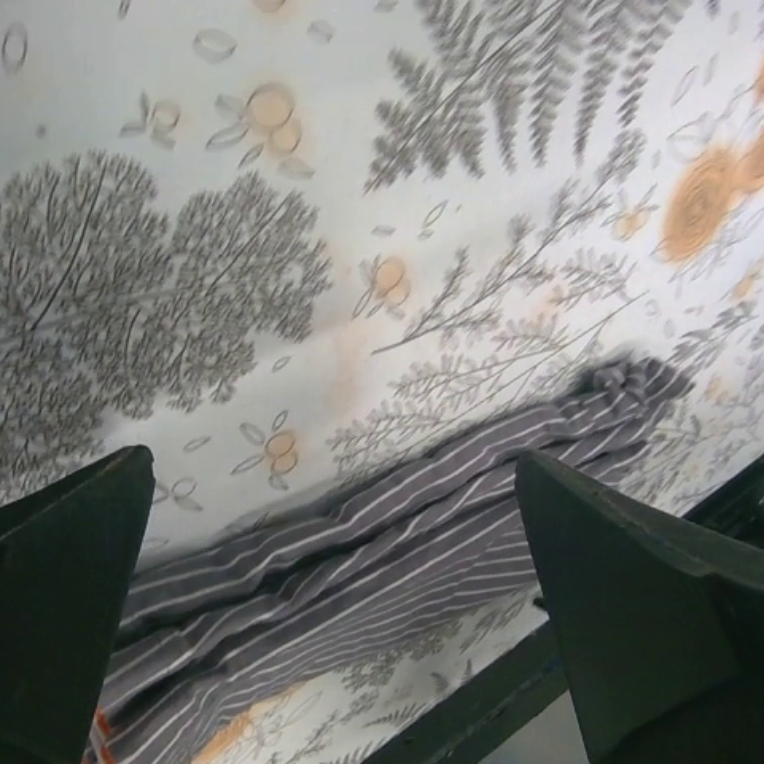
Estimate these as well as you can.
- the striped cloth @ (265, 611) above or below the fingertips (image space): Below
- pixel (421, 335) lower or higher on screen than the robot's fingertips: Higher
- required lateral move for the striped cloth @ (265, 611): Left
